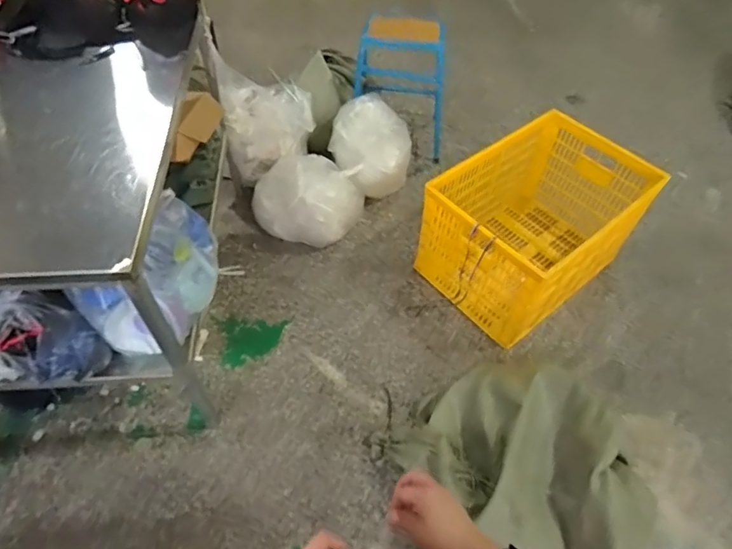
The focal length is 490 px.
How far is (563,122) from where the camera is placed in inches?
74.28

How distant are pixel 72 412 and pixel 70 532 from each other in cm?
34.2

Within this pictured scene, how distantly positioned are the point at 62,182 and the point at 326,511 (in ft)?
3.507

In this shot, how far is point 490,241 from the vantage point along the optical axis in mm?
1459

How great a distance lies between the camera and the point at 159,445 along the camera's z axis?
144.2 cm

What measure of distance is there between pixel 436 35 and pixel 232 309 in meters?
1.379

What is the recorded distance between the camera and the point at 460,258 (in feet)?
5.373

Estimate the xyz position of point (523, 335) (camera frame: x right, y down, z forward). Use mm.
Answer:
(553, 212, 1727)

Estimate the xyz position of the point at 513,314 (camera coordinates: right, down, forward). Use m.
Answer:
(0.471, 0.127, 1.573)

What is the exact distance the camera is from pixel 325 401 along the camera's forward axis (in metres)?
1.542

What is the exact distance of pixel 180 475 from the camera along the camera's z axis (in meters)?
1.395

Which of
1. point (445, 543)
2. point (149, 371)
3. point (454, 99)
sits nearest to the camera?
point (445, 543)

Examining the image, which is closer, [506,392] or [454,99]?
[506,392]

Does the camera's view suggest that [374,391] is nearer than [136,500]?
No

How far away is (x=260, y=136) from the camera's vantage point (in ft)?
6.318

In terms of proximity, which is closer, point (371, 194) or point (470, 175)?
point (470, 175)

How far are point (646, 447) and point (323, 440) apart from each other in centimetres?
99.2

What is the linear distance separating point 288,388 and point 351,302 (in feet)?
1.289

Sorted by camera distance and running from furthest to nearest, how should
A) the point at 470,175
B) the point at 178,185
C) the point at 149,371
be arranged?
the point at 470,175 → the point at 178,185 → the point at 149,371

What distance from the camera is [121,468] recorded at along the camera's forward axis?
139.2cm

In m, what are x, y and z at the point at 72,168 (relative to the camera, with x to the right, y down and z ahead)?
(-0.615, -0.223, 1.032)

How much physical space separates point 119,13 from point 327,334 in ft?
3.691

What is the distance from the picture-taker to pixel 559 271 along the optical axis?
4.759ft
